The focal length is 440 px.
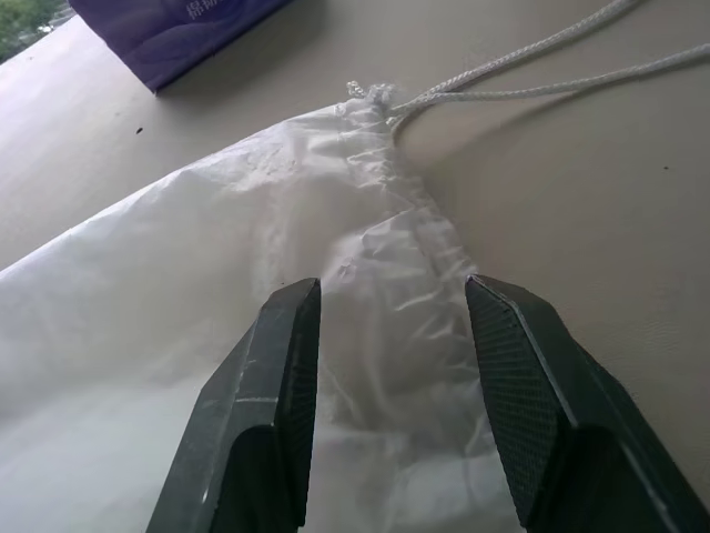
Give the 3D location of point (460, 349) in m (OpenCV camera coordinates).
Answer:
(0.025, 0.019, 0.103)

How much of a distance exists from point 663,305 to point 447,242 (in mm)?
54

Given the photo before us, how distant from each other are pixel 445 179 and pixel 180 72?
21.2cm

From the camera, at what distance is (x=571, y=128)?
0.476 ft

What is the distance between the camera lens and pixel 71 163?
276 millimetres

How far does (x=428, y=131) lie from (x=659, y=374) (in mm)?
107

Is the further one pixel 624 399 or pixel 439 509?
pixel 439 509

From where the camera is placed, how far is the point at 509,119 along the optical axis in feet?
0.510

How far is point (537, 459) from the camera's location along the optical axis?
66mm

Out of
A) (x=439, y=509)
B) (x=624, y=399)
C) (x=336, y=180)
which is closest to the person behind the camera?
(x=624, y=399)

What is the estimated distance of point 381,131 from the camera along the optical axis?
0.152 meters

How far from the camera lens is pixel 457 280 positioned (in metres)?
0.117

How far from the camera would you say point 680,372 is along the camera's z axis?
0.092m

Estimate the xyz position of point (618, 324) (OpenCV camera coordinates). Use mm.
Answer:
(61, 13, 100)

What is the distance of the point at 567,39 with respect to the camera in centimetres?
16.7

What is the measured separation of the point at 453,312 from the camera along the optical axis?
0.109m

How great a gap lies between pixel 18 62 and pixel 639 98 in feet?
1.872

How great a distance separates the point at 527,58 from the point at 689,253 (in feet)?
0.326

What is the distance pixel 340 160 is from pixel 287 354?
0.084 m

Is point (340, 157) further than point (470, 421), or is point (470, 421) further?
point (340, 157)

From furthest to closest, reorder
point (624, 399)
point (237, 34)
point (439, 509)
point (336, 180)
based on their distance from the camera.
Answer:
point (237, 34) > point (336, 180) > point (439, 509) > point (624, 399)

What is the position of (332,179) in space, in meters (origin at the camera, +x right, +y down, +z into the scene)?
(-0.007, -0.027, 0.132)

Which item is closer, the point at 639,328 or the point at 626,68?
the point at 639,328
